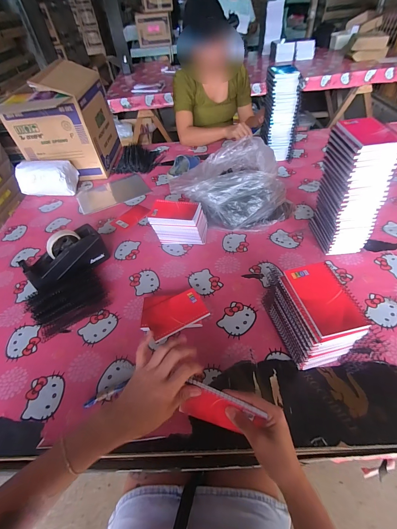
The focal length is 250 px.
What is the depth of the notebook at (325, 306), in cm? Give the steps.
Opposite edges: (301, 266), (348, 334)
True size ≈ 13.3 cm
Apparent size = sqrt((348 - 301)^2 + (334 - 266)^2) = 83 px
Distance = focal length * true size / apparent size = 250 * 13.3 / 83 = 40.1 cm
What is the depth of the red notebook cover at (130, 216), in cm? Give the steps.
Opposite edges: (119, 226), (145, 207)
True size ≈ 10.9 cm
Apparent size = sqrt((145 - 119)^2 + (226 - 207)^2) = 32 px
Distance = focal length * true size / apparent size = 250 * 10.9 / 32 = 85.2 cm
